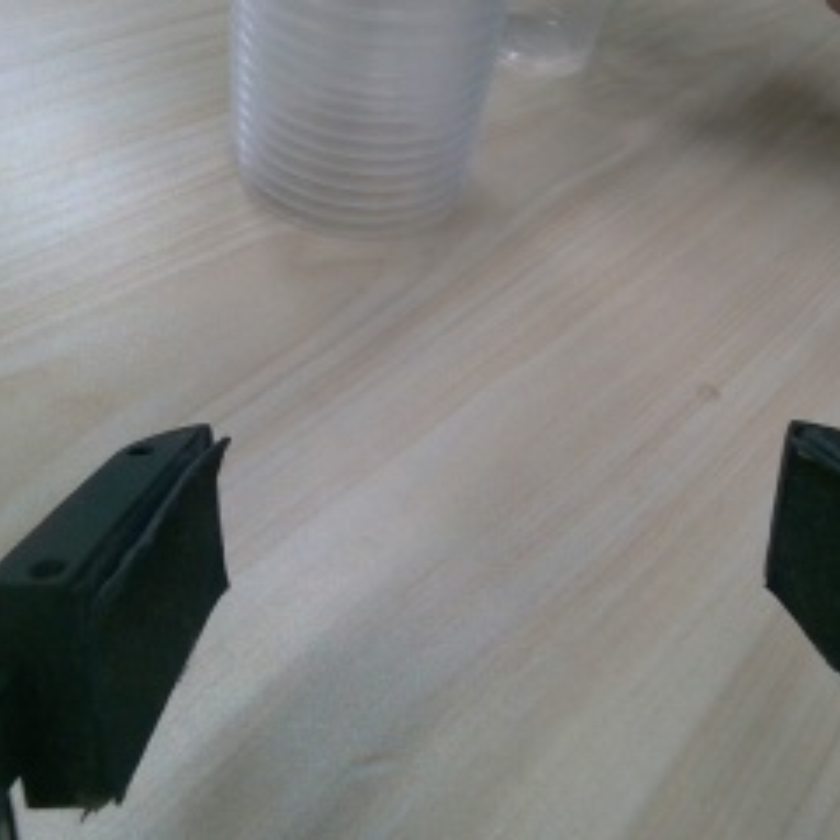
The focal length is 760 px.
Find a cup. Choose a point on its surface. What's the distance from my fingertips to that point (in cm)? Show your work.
Where the fingertips would meet: pixel (485, 471), depth ≈ 11.4 cm
Cup: pixel (362, 75), depth ≈ 17.8 cm
Forward = object depth − fingertip depth = 17.8 − 11.4 = 6.4 cm
Right of the fingertips ≈ -2.3 cm
Down from the fingertips ≈ -8.9 cm
Straight-line distance = √(forward² + right² + down²) = √(6.4² + (-2.3)² + (-8.9)²) = 11.2 cm
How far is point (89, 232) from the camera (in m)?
0.198
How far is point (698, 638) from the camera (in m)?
0.156
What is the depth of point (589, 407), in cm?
19.0
